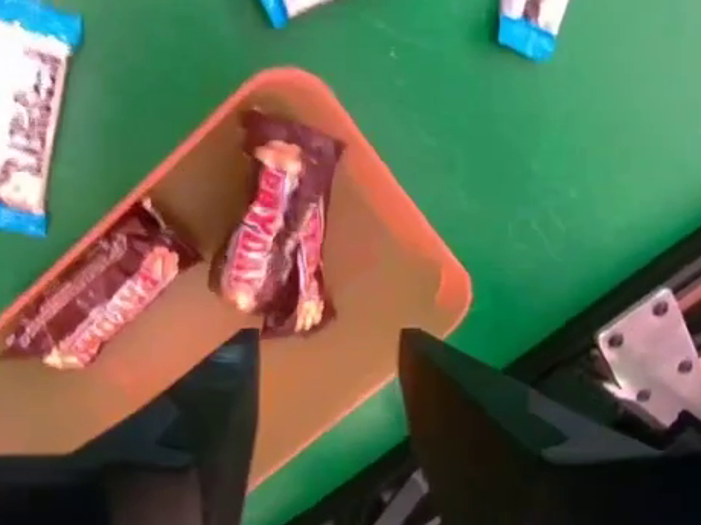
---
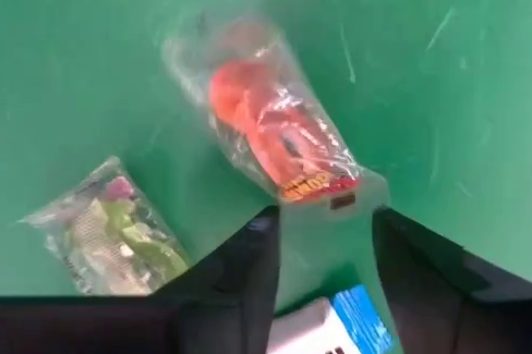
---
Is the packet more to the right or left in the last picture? Left
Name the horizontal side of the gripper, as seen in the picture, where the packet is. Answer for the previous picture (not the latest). Right
